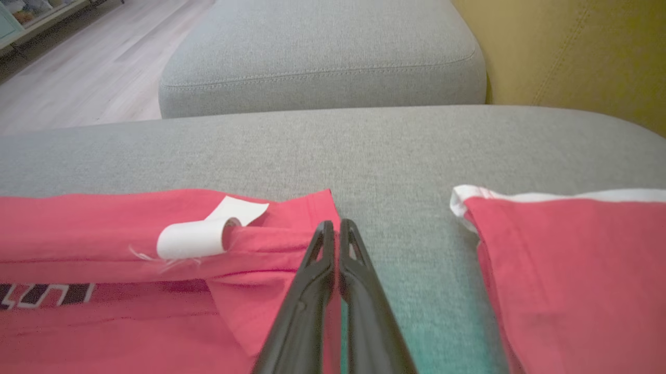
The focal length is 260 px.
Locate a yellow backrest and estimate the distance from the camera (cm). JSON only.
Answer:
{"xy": [572, 57], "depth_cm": 28.2}

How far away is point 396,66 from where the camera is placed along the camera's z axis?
0.363 meters

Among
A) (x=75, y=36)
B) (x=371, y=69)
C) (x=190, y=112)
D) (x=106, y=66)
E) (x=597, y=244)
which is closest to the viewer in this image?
(x=597, y=244)

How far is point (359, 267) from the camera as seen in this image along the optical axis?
0.259ft

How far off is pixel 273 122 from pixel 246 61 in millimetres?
203

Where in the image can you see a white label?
(192, 239)

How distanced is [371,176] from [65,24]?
10.454 feet

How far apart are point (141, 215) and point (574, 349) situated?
19.1 centimetres

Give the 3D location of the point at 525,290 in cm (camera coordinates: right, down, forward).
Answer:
(7.0, 3.0, 9.2)

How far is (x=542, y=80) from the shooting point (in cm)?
31.8

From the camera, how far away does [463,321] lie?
0.123 m

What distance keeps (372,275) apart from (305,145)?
0.162 metres

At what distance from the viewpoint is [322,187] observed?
0.592 ft

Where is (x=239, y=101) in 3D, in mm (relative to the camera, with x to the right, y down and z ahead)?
(-144, -164, 390)

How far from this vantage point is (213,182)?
19.2 centimetres

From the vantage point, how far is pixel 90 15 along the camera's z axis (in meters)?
2.012

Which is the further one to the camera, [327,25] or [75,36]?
[75,36]

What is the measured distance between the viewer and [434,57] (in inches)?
14.25

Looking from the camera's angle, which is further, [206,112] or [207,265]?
[206,112]
